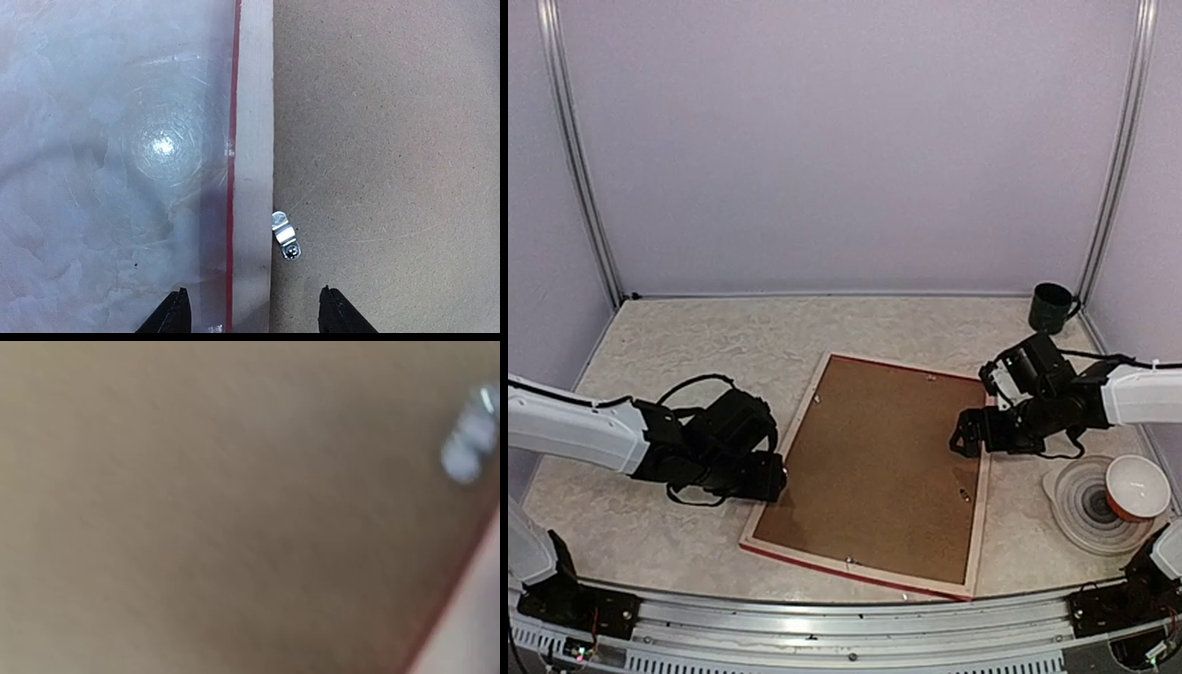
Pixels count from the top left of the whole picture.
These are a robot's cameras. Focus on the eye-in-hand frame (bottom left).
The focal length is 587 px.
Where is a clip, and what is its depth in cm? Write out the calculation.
Location: (471, 436)
Endpoints: (456, 421), (497, 442)
Size in pixels = √((497 - 456)² + (442 - 421)²) = 46 px
Real size ≈ 1.0 cm
Depth = focal length · real size / size in pixels = 587 · 1.0 / 46 = 12.8 cm
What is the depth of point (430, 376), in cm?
12.6
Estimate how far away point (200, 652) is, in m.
0.139
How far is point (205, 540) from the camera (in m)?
0.139
